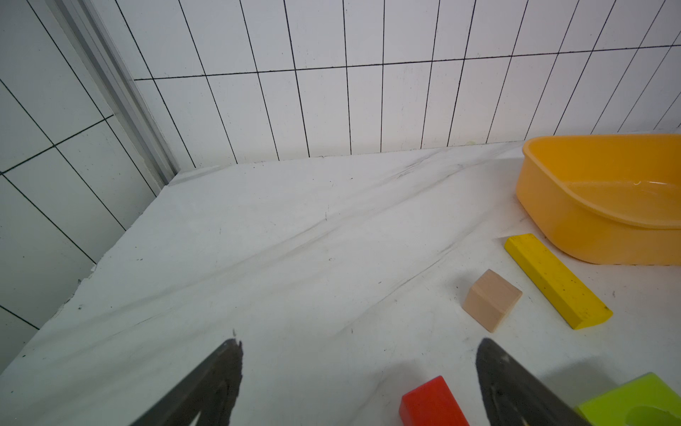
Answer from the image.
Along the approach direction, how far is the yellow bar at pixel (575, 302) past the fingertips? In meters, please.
roughly 0.084 m
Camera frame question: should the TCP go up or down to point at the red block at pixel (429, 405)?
down
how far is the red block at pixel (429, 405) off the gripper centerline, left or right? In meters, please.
0.044 m right
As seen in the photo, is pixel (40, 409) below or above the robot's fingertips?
below
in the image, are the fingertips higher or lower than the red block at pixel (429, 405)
higher
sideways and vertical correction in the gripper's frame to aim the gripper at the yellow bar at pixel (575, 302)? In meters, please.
0.187 m right, 0.064 m down
